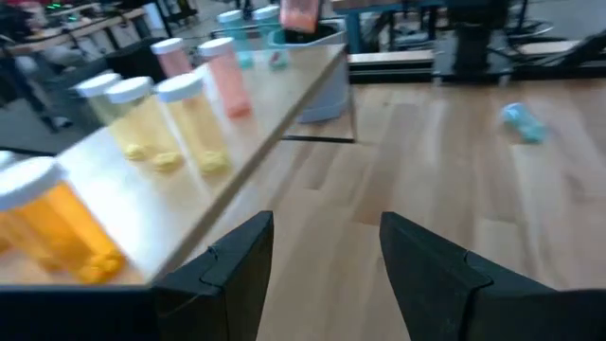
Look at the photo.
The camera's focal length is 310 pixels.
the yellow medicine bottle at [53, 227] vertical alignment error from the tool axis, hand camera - 0.8 centimeters down
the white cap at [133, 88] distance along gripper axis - 9.5 centimeters
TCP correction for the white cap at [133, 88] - 11.5 centimeters to the left, 4.0 centimeters up
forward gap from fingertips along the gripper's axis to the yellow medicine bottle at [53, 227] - 1.2 centimeters
